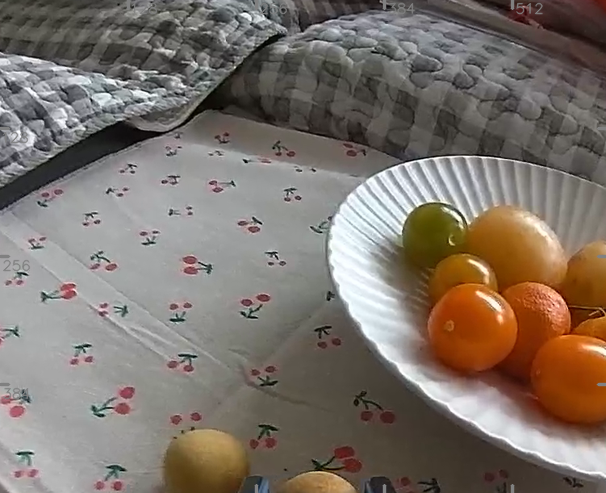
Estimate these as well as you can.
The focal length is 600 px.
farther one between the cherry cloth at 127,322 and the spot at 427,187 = spot at 427,187
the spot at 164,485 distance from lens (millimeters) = 187
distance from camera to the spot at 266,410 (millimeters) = 219
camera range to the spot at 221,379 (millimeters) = 230
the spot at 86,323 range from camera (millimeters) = 250
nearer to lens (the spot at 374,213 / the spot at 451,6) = spot at 374,213
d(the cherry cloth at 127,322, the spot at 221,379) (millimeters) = 53
